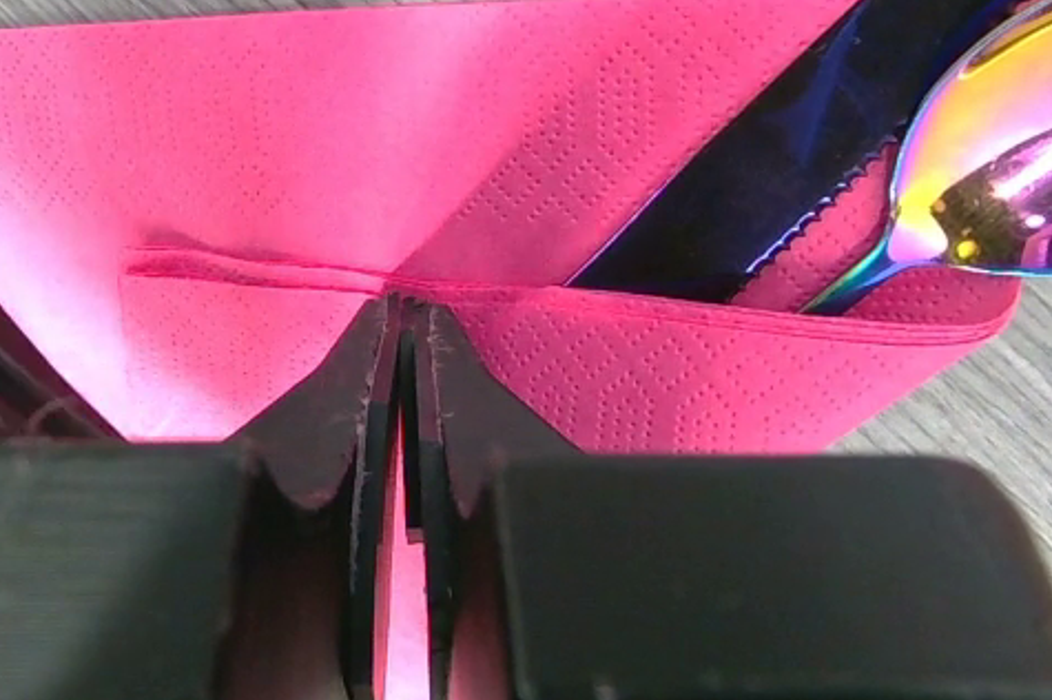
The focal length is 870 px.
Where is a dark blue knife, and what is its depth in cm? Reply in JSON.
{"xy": [844, 100], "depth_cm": 12.1}
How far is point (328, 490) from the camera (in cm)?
7.1
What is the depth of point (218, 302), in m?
0.157
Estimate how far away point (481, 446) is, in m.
0.084
